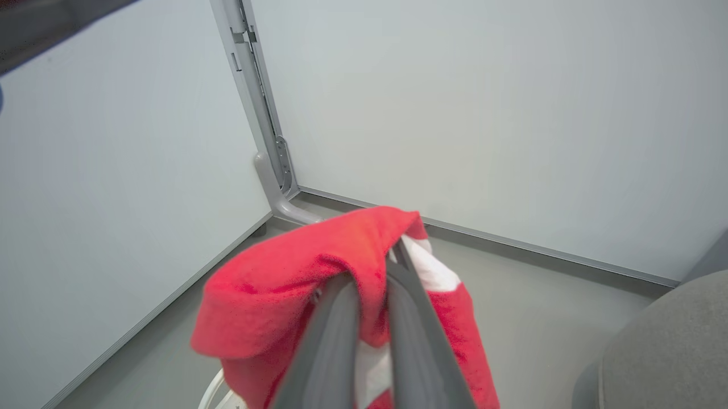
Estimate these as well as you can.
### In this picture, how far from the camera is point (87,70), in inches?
14.3

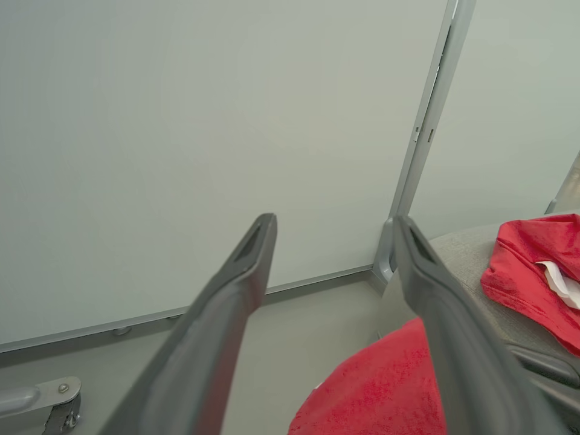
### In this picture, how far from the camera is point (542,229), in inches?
16.2

